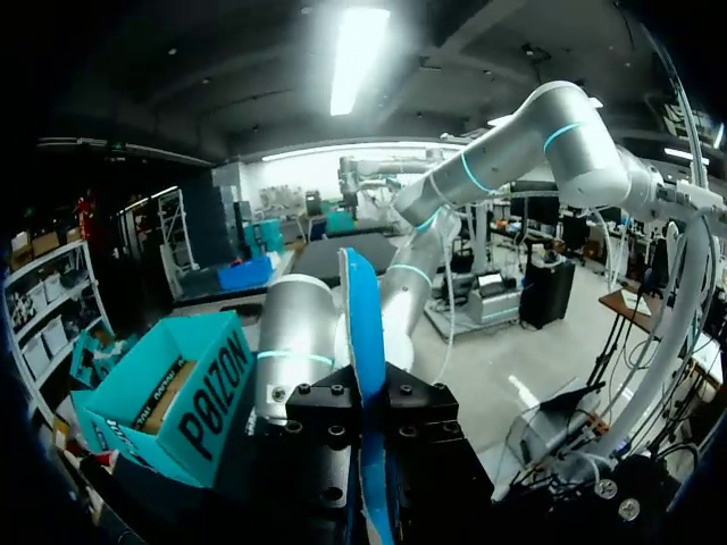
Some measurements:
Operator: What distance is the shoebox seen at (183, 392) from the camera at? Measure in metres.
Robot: 0.26 m
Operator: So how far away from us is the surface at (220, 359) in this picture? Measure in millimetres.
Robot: 402 mm
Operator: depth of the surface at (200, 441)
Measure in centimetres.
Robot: 25 cm
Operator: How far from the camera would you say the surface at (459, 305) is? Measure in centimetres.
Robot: 208 cm
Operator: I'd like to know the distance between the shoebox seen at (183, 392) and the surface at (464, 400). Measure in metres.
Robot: 1.37 m
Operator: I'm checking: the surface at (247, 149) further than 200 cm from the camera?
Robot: yes
